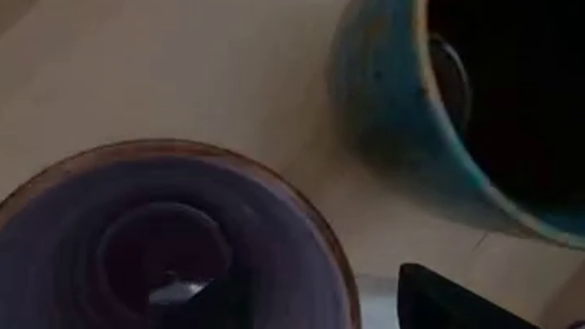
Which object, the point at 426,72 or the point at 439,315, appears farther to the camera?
the point at 426,72

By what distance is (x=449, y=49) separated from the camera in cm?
23.4

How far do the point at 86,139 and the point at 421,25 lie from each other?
138 millimetres

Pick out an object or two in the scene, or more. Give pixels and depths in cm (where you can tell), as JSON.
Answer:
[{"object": "blue mug", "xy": [575, 54], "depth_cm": 18.2}, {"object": "lilac mug", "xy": [149, 300]}]

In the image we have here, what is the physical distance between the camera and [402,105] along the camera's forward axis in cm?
12.8

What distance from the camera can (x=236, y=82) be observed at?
214 millimetres

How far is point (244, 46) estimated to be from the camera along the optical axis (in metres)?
0.215

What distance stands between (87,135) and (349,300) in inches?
5.16

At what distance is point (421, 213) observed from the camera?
0.233m

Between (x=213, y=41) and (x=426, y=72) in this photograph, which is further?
(x=213, y=41)

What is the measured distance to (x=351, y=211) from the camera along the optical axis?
225mm

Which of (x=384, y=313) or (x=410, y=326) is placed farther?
(x=384, y=313)

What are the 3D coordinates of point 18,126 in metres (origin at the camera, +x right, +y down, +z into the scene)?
(-0.101, -0.014, 0.194)

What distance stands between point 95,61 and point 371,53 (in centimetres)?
11.3

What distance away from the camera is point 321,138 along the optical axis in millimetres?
223

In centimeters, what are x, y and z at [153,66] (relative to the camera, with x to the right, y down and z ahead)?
(-5.4, -3.8, 20.6)

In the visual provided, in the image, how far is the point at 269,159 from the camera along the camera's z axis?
0.711 feet

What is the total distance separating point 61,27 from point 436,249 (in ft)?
0.584
